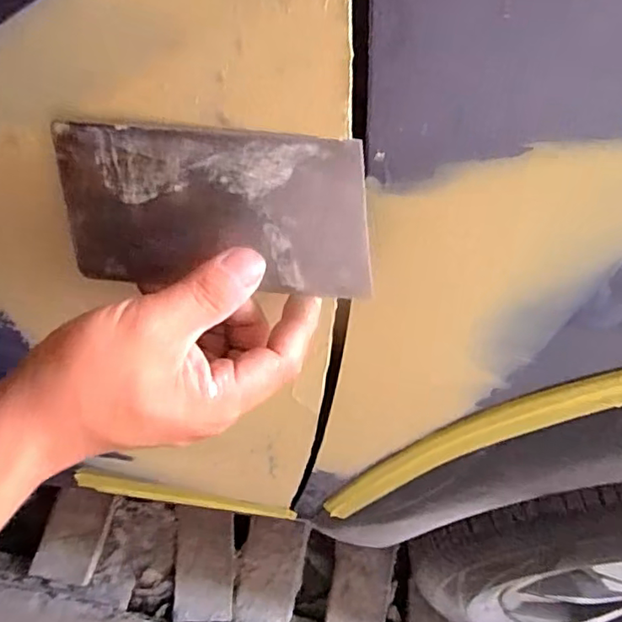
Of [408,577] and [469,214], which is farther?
[408,577]

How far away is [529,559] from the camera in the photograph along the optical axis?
0.572m

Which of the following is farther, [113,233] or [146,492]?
[146,492]

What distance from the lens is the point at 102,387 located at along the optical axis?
0.722 ft

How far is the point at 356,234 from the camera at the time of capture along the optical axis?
0.248 metres

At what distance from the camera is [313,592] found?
110.2 cm

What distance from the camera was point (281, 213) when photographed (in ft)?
0.809

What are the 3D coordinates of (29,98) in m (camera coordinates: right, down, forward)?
(-0.113, -0.085, 0.231)

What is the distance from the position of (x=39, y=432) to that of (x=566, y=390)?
276 millimetres

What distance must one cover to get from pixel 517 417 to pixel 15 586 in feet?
3.231

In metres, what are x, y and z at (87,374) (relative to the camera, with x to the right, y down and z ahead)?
(-0.085, 0.024, 0.220)

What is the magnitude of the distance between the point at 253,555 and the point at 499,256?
95.2 cm

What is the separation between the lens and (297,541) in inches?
42.59

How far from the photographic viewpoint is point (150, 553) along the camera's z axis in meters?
1.055

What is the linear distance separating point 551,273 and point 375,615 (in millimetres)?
919

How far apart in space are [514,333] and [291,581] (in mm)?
880

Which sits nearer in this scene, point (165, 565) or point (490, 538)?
point (490, 538)

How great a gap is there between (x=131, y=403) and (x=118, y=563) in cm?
96.0

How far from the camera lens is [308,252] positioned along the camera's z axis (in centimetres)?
25.6

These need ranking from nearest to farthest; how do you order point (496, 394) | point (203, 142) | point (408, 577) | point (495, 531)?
point (203, 142), point (496, 394), point (495, 531), point (408, 577)

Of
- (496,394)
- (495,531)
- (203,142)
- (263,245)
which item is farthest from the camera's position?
(495,531)

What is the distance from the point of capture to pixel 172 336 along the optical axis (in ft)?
0.759

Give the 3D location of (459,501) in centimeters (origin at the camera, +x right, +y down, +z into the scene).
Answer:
(11.8, 15.1, 45.7)
